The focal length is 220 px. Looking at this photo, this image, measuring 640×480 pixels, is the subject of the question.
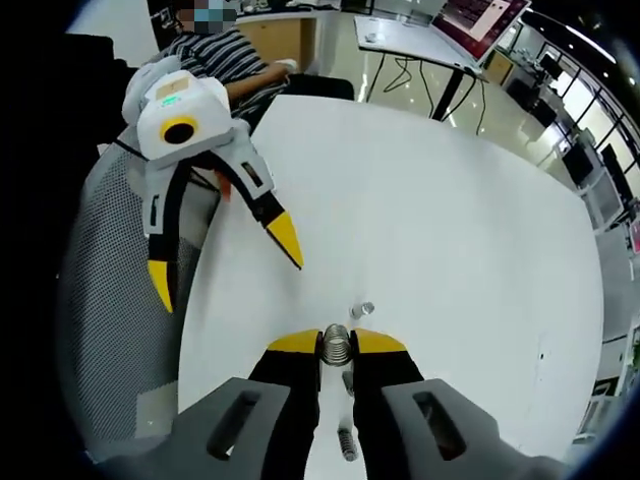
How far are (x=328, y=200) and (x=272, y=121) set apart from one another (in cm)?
20.7

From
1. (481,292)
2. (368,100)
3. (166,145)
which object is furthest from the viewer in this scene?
(368,100)

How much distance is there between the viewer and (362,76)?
1.737 m

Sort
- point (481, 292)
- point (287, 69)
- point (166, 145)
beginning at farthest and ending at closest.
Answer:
point (287, 69)
point (481, 292)
point (166, 145)

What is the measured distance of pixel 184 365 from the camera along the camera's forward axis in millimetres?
197

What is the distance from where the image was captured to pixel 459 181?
309 mm

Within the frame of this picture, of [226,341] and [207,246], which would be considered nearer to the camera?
[226,341]

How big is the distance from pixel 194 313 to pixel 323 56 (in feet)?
8.011

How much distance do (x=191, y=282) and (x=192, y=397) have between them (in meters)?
0.159

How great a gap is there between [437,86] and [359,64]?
0.927 m

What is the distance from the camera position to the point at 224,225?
0.270m

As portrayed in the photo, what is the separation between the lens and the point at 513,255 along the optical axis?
0.257m

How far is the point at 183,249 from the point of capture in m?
0.250

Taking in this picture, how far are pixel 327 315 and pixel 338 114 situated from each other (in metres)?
0.351

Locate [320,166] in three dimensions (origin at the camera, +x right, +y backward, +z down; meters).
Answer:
(-0.001, -0.309, -0.110)

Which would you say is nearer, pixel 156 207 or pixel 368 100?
pixel 156 207

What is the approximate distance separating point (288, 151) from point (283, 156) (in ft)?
0.043

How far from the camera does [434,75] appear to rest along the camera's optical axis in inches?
72.32

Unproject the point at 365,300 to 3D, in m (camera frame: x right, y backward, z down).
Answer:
(0.052, -0.236, 0.069)

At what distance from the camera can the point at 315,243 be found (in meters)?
0.262

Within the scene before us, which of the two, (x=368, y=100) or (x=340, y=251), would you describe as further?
(x=368, y=100)

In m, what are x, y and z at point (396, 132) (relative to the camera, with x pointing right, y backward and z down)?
(0.139, -0.347, -0.199)

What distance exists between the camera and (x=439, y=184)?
0.303 meters
